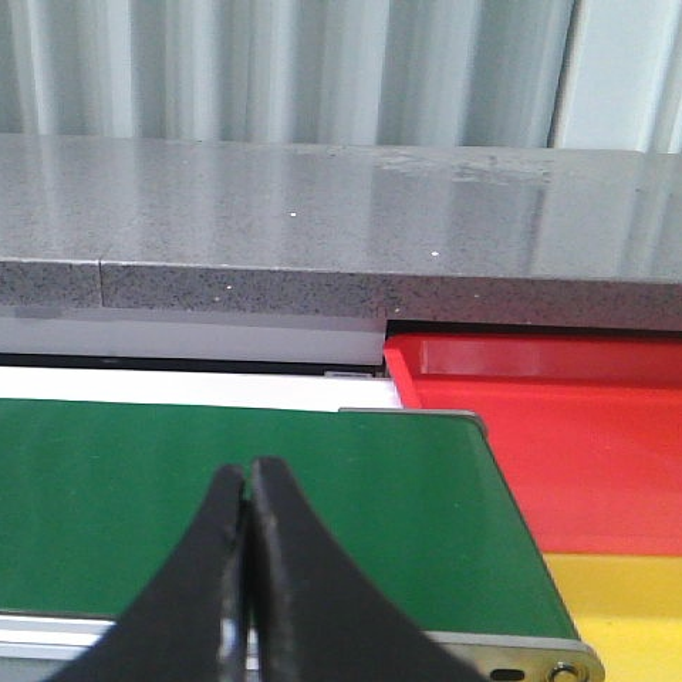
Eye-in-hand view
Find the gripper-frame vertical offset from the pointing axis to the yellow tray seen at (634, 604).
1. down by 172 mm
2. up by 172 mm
1
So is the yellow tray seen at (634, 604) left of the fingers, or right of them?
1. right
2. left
1
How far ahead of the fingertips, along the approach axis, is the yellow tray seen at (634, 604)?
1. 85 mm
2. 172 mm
2
